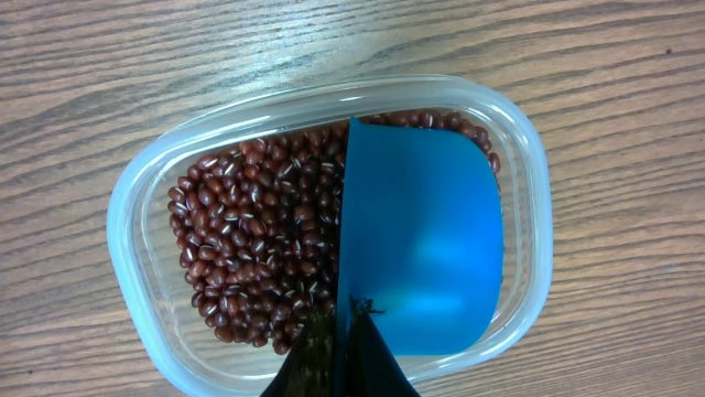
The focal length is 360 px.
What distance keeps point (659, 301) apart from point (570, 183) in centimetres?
11.1

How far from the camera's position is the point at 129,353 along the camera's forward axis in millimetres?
213

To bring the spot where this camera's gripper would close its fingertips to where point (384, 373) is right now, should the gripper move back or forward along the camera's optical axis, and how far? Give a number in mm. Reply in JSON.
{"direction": "back", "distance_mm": 33}

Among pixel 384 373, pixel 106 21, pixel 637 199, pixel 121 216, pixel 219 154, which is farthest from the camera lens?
pixel 637 199

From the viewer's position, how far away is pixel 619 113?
19.9 centimetres

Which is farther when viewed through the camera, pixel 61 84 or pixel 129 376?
pixel 129 376

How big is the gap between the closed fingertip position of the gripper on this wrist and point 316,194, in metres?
0.06

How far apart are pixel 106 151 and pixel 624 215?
11.67 inches

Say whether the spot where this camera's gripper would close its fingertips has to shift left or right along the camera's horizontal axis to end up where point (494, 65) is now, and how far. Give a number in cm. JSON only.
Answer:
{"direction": "right", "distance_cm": 7.6}

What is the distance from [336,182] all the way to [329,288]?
45 millimetres

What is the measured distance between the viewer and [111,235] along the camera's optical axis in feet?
0.39

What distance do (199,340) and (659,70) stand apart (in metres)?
0.30

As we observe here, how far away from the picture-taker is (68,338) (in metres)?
0.21

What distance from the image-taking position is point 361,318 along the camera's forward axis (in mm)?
85

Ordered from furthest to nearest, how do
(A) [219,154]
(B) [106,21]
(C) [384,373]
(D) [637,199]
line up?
1. (D) [637,199]
2. (B) [106,21]
3. (A) [219,154]
4. (C) [384,373]

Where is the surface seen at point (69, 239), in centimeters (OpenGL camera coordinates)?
(-15.2, -2.3, -19.2)

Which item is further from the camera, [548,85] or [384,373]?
[548,85]

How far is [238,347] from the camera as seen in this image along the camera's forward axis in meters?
0.22

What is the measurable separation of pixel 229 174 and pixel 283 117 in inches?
1.53

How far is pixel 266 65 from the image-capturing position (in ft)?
0.59

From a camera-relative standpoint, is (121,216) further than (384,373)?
Yes

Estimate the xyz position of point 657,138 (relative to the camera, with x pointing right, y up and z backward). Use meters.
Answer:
(0.178, 0.034, -0.205)

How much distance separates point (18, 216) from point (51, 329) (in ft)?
0.22

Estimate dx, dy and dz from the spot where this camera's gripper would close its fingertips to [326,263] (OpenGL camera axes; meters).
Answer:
(-0.009, 0.008, -0.054)

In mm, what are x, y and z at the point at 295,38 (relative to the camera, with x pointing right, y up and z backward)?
(-27, 79, -177)

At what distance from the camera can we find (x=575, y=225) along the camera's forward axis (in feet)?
0.70

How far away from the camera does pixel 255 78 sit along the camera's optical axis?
180 mm
